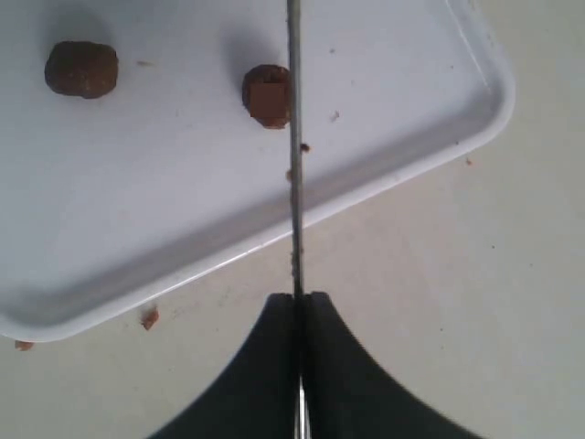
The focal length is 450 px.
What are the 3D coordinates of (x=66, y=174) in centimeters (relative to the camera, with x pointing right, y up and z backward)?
(-9.8, 1.2, -19.9)

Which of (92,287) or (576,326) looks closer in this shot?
(92,287)

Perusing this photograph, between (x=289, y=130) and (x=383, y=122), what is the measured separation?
0.05 meters

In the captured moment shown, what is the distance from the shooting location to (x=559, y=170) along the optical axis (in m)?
0.23

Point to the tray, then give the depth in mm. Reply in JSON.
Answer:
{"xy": [394, 156], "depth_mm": 215}

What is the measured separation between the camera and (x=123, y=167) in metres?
0.20

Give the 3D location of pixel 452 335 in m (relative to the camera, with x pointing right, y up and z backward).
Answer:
(0.075, -0.061, -0.209)

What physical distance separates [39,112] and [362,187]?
5.82 inches

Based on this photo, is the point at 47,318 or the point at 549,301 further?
the point at 549,301

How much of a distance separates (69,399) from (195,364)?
0.172ft

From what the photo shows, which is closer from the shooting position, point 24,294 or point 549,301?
point 24,294

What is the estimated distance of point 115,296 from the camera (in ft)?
0.62

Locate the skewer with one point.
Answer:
[293,138]

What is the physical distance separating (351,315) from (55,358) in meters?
0.13

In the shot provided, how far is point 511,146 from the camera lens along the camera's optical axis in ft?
0.74

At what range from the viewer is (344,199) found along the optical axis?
205 mm

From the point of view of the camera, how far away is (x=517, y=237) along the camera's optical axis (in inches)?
8.64

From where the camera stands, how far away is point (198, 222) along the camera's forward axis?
0.20 m

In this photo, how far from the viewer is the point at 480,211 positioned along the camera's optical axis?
21.9cm
